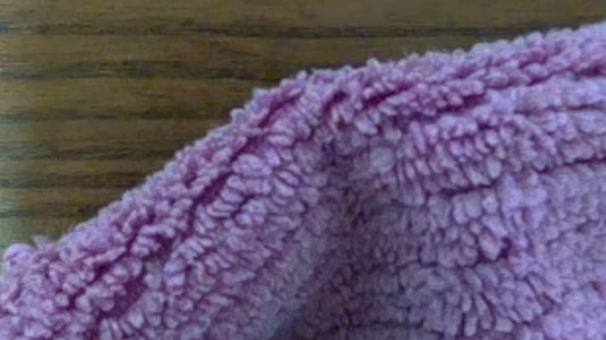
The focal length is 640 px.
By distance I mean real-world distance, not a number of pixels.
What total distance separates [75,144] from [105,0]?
0.067ft

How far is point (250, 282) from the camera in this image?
0.242ft

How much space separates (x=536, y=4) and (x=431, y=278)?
0.04m

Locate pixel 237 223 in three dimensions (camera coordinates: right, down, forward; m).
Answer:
(-0.008, 0.006, 0.072)

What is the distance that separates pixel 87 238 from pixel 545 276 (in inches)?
2.19

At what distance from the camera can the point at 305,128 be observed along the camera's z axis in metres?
0.08

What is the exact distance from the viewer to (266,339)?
7.8cm

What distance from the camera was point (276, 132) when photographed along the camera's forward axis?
0.247ft

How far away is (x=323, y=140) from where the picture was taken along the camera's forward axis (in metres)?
0.08

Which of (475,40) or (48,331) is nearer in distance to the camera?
(48,331)

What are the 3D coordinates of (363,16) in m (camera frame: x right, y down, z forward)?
(0.008, -0.022, 0.092)

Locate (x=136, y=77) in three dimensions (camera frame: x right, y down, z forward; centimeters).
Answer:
(-2.3, -1.3, 8.9)

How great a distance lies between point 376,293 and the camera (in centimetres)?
8.1

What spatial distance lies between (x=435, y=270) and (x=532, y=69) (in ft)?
0.09

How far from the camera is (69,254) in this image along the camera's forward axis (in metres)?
0.07

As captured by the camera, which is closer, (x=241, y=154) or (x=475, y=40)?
(x=241, y=154)

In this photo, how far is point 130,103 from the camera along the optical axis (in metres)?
0.09

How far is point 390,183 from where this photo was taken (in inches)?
3.04

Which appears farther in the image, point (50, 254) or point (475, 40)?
point (475, 40)

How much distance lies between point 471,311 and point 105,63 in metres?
0.06
